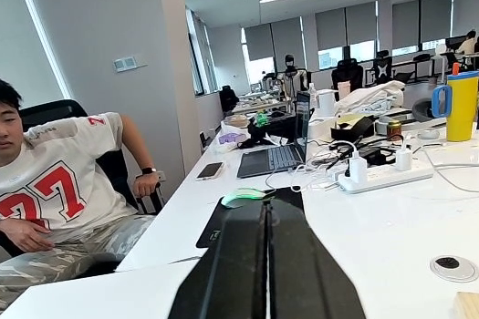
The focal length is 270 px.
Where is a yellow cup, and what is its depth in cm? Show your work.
Pixel: (462, 87)
Opposite edges: (453, 140), (456, 75)
Size in pixels = √((456 - 453)² + (140 - 75)²) = 65 px
True size ≈ 20.2 cm
Distance = focal length · true size / size in pixels = 270 · 20.2 / 65 = 83.9 cm
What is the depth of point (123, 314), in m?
0.433
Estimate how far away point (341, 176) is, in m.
0.749
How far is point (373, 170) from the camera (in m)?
0.732
